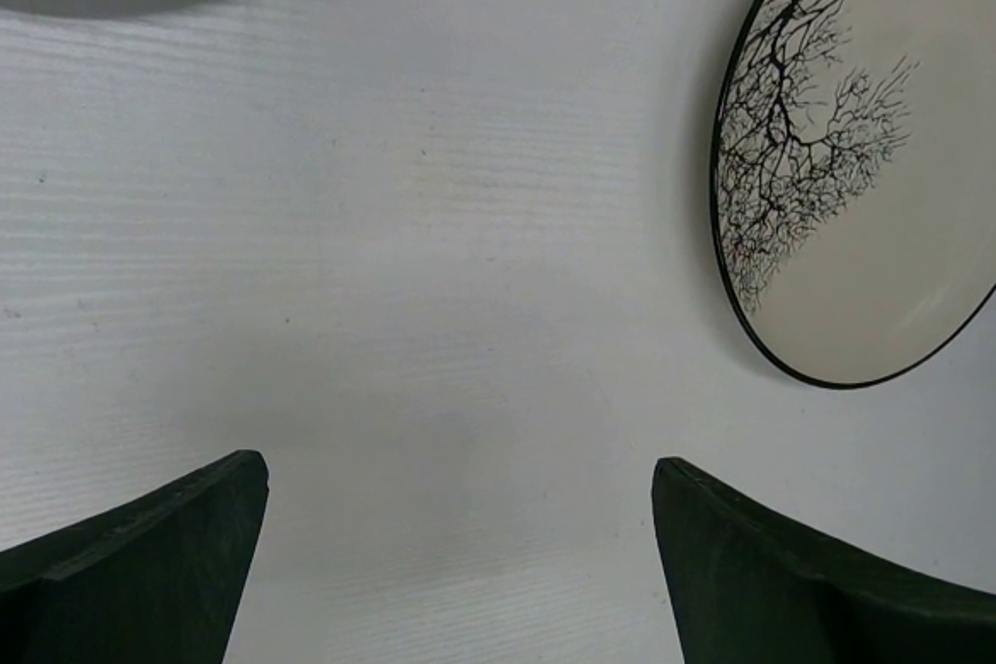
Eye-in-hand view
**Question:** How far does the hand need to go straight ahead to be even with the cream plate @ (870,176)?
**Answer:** 19 centimeters

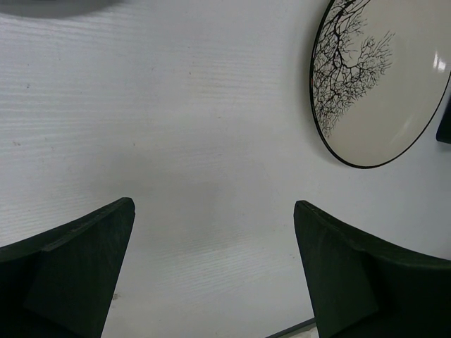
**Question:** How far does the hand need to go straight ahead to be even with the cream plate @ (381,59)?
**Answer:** 21 centimeters

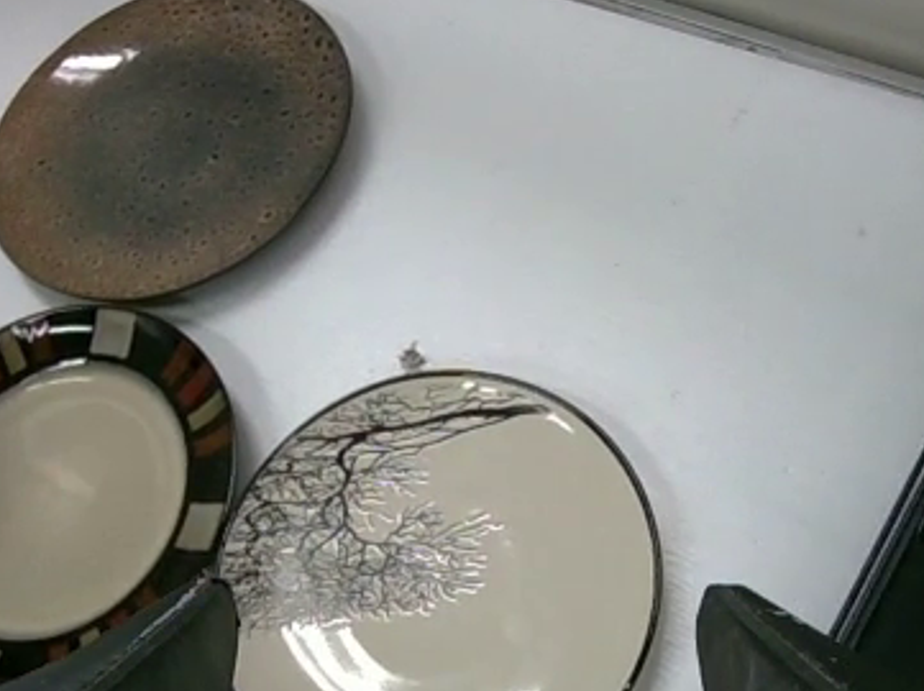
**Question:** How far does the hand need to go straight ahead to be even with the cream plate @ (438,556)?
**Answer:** 20 centimeters

